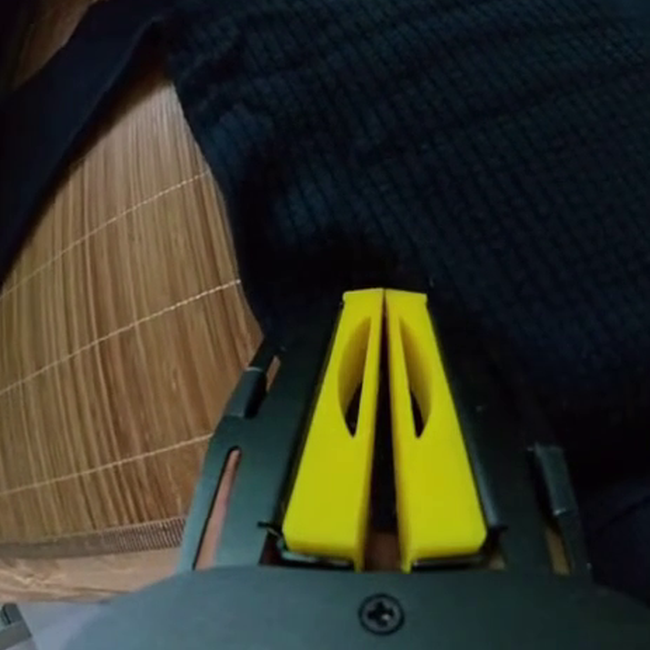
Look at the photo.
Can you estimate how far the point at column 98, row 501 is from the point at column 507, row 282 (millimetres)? 285
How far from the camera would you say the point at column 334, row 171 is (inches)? 8.5
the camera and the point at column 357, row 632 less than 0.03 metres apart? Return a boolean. false
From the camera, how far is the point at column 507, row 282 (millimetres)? 183
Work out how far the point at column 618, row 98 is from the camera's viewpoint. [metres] 0.174
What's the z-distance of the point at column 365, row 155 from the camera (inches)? 8.4
